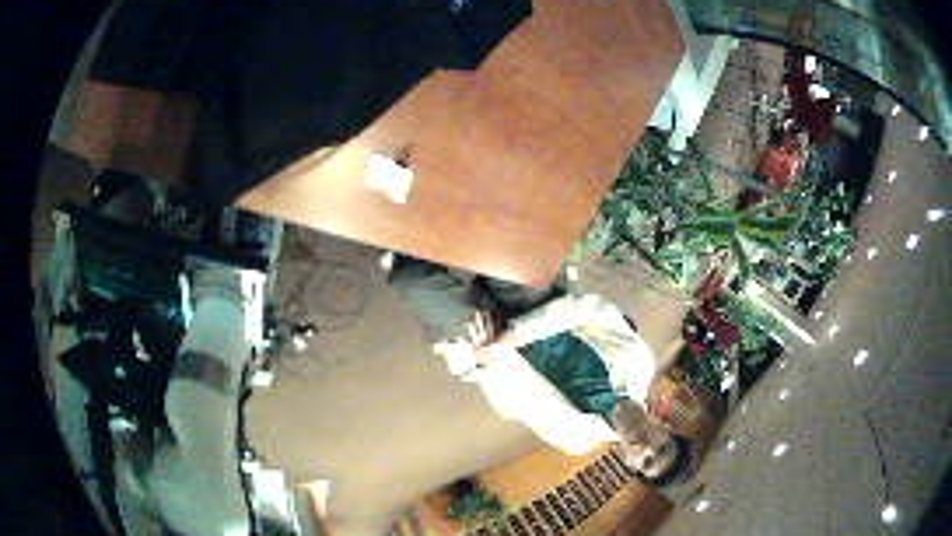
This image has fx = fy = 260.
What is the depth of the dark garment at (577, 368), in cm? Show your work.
Physical span ≈ 16.0 cm
Opposite edges: (559, 387), (594, 352)
Span in the image = √((594 − 559)² + (387 − 352)²) = 49 px
Distance from the camera = focal length × physical span ÷ span in the image = 260 × 16.0 ÷ 49 = 84.9 cm
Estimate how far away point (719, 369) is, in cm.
513.6
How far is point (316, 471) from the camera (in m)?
1.647
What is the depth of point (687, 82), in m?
0.762
